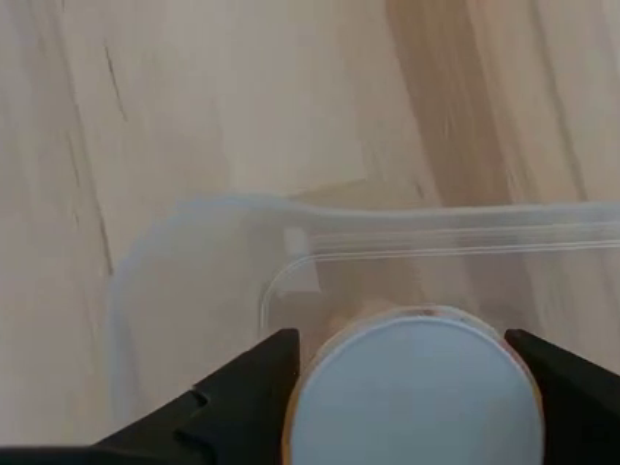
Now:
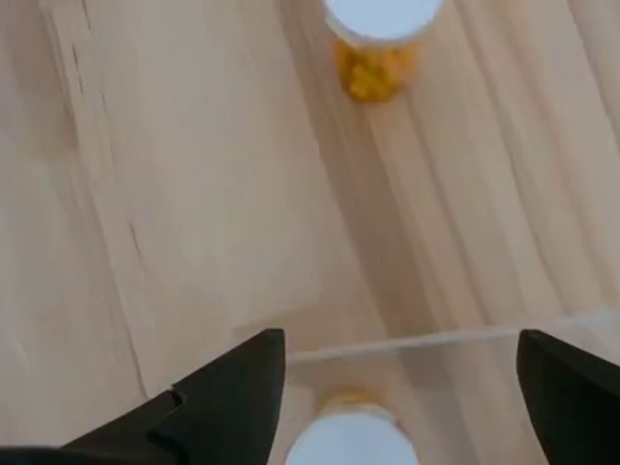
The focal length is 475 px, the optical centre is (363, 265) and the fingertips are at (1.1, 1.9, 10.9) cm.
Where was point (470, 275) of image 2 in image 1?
[568, 154]
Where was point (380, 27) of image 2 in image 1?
out of view
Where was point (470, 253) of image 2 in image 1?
[571, 124]
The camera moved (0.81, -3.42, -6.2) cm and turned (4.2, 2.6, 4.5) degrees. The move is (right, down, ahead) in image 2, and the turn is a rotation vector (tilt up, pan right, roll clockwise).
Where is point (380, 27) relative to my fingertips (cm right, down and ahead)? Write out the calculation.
Same point in image 1: out of view, so can't triangulate
Depth by eye ~ 16.8 cm
Right of the camera = (x - centre x) * depth / focal length = (380 - 363) * 16.8 / 475 = 0.6 cm
Down from the camera = (y - centre y) * depth / focal length = (27 - 265) * 16.8 / 475 = -8.4 cm
Offset = (right, down, depth) - fingertips = (0.6, -8.4, 16.8) - (1.1, 1.9, 10.9) = (-0.5, -10.3, 5.9) cm
If I closed now, would that point be between the fingertips? no
